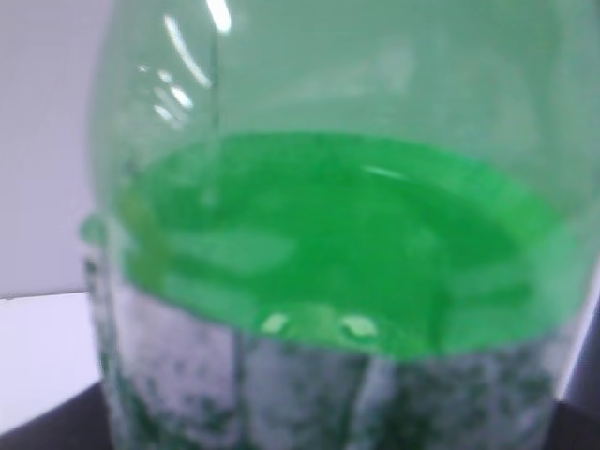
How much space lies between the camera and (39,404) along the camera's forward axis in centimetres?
20.7

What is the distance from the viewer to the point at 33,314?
26.0 centimetres

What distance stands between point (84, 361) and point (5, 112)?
141 millimetres

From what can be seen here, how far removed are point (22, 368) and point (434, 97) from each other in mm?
275

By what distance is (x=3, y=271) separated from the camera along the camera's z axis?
0.285 meters

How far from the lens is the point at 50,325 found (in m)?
0.253

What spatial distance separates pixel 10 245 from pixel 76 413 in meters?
0.258

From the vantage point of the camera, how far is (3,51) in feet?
0.782

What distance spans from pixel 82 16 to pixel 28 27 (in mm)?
27

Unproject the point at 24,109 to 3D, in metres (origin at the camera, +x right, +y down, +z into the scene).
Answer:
(-0.153, -0.056, 0.254)

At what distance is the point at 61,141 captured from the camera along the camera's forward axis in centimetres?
26.8

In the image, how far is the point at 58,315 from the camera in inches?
10.25

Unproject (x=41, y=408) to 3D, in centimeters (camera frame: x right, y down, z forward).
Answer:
(-11.6, 8.7, 20.5)

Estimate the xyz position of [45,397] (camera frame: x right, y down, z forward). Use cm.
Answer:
(-11.7, 8.5, 21.1)

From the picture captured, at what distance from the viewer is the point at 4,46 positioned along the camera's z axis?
0.238 meters

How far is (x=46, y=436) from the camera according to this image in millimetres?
61

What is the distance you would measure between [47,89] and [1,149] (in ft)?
0.146
